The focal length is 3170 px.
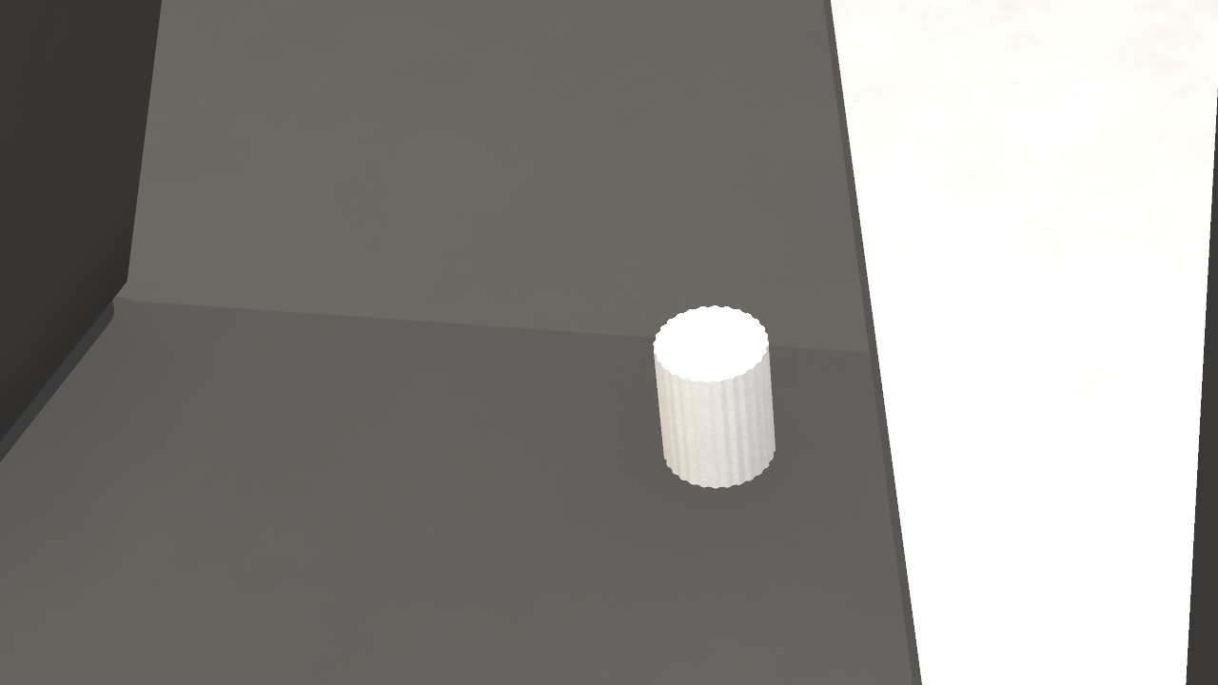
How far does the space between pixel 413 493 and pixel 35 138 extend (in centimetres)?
11.5

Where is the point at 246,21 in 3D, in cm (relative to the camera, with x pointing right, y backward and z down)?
(-9.4, -82.2, -8.3)

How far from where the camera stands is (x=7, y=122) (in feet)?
2.008

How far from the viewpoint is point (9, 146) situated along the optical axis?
61.9 centimetres

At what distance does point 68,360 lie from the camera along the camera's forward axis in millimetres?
717

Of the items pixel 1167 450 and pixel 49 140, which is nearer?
pixel 49 140

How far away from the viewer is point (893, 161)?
216.9cm

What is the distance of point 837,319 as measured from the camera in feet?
2.343

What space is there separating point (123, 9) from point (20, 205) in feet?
0.150

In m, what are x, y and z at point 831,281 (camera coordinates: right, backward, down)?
(0.051, -0.724, -0.014)

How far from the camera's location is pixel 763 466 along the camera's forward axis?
2.227 ft

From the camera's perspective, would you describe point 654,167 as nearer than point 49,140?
No

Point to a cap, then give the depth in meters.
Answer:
(715, 396), 0.659 meters

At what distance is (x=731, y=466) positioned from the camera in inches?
26.49

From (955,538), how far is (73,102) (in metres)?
1.298

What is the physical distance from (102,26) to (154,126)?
5.97 inches

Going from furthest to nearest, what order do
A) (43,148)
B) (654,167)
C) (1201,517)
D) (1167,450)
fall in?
1. (1167,450)
2. (1201,517)
3. (654,167)
4. (43,148)

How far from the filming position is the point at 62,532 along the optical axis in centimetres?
68.3
